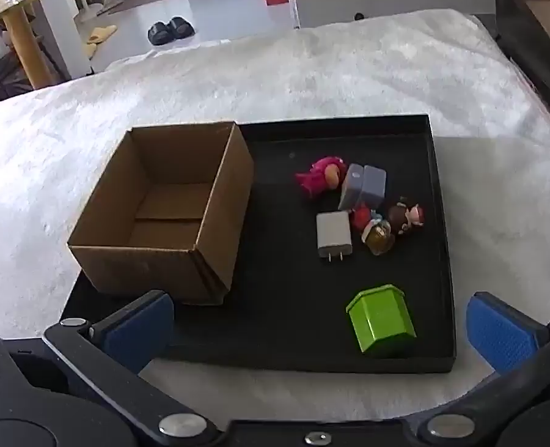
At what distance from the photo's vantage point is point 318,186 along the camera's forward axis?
1.747 feet

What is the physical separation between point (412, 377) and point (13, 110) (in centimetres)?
109.0

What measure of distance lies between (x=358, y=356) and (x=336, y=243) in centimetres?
12.6

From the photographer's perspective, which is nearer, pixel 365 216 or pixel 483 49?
pixel 365 216

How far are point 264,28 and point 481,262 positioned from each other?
2007 millimetres

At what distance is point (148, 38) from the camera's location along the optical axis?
2345 millimetres

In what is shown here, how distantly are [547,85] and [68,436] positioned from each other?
0.82 meters

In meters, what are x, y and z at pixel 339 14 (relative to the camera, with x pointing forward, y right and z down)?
(1.782, 0.265, -0.889)

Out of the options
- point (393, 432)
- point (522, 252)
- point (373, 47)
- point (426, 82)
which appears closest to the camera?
point (393, 432)

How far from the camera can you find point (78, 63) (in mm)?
2004

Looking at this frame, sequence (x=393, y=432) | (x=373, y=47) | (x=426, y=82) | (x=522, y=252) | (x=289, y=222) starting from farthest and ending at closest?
(x=373, y=47) → (x=426, y=82) → (x=289, y=222) → (x=522, y=252) → (x=393, y=432)

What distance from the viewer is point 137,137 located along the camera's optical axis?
55.7cm

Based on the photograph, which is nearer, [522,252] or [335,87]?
[522,252]

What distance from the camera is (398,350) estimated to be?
0.39 metres

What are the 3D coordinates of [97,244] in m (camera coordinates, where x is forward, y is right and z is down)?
(0.489, -0.202, 0.027)

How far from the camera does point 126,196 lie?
555mm

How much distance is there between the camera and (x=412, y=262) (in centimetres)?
45.7

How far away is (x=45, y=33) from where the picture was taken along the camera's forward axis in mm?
1755

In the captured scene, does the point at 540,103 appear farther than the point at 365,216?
Yes

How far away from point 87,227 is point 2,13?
2.735 ft

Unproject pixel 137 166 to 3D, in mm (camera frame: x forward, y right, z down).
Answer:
(578, -182, -73)

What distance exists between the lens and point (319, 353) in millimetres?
412

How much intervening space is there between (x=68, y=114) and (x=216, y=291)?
66.6 cm
